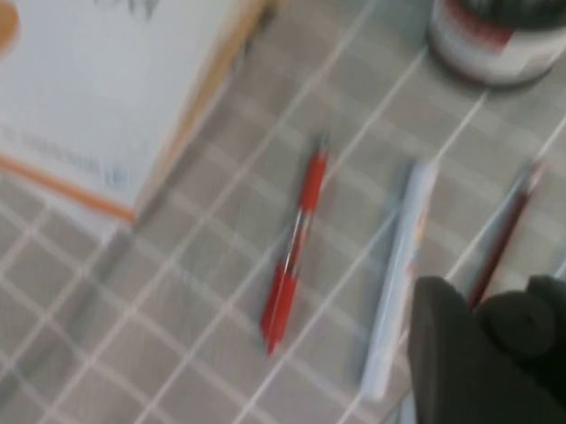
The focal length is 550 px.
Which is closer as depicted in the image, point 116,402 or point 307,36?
point 116,402

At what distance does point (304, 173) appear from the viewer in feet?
1.152

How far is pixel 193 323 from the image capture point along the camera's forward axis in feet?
1.117

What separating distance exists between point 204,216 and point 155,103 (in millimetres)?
76

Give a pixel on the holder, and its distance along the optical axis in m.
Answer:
(506, 36), 0.282 m

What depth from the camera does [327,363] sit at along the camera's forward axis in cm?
32.5

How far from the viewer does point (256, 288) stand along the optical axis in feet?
1.114

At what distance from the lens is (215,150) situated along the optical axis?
364mm

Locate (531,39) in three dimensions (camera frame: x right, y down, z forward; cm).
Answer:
(12.4, -8.6, 28.0)

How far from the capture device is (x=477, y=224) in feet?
1.083

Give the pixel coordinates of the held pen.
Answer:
(518,327)

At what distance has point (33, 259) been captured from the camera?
364mm

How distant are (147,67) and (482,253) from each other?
0.754 ft

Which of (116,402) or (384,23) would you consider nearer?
(116,402)

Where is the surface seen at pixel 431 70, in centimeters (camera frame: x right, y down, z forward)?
(9.4, -9.0, 35.6)

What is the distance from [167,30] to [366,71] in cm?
12.9

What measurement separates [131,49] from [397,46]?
0.169m

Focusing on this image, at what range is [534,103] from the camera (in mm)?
342
